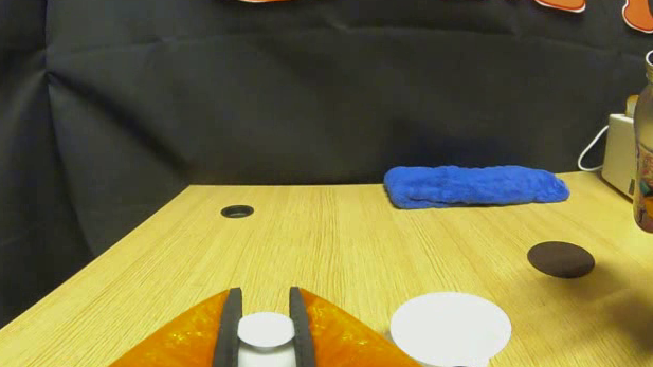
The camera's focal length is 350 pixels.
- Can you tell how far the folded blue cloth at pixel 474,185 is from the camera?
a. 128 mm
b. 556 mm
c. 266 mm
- b
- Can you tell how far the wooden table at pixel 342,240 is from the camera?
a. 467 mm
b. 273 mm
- a
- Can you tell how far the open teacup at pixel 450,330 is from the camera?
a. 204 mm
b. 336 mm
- a
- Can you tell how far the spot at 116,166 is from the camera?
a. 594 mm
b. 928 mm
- a
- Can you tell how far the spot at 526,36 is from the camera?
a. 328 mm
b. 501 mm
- b
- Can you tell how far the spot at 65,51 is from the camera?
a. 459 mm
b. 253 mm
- a
